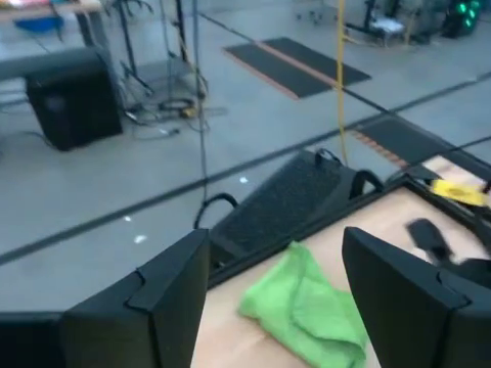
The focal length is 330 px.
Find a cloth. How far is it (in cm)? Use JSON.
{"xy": [305, 312], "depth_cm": 49.1}
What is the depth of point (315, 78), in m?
3.263
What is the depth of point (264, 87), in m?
3.106
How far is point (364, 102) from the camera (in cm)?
293.5
